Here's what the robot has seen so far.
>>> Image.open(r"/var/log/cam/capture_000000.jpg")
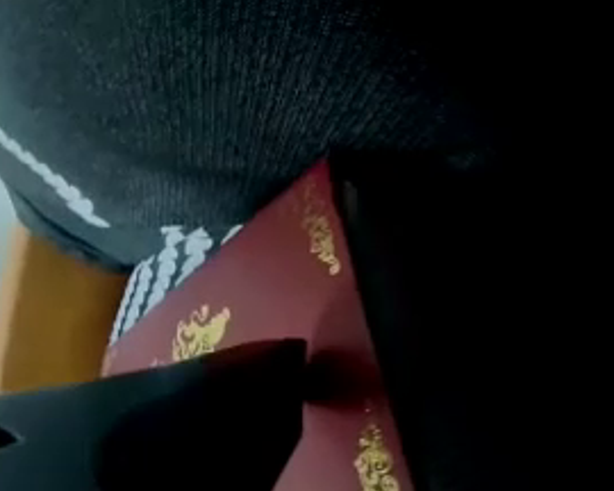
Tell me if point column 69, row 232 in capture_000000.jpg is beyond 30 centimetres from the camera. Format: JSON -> {"value": true}
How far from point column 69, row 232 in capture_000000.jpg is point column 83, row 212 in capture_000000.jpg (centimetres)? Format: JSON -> {"value_cm": 14.0}
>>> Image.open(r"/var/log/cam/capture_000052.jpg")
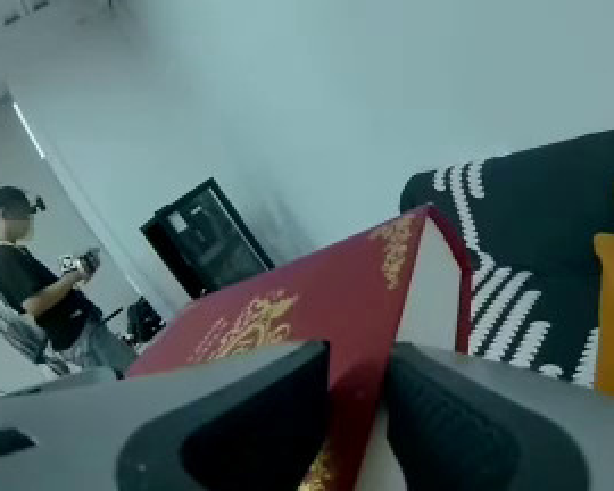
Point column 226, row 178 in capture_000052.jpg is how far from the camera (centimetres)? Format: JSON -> {"value_cm": 260.6}
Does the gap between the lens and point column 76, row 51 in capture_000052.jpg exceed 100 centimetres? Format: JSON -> {"value": true}
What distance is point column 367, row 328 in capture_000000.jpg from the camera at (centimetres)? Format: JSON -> {"value_cm": 11.4}
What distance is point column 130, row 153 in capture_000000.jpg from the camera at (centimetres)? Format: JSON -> {"value_cm": 21.1}
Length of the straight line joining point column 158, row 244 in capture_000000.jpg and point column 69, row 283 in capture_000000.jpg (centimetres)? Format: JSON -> {"value_cm": 21.4}
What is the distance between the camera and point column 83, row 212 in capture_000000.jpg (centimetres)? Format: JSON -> {"value_cm": 36.9}
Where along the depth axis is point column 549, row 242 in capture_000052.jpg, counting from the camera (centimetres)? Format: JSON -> {"value_cm": 71.8}
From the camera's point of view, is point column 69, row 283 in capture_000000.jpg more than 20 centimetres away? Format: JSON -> {"value": true}
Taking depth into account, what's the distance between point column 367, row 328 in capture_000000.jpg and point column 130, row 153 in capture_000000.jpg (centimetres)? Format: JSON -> {"value_cm": 18.7}
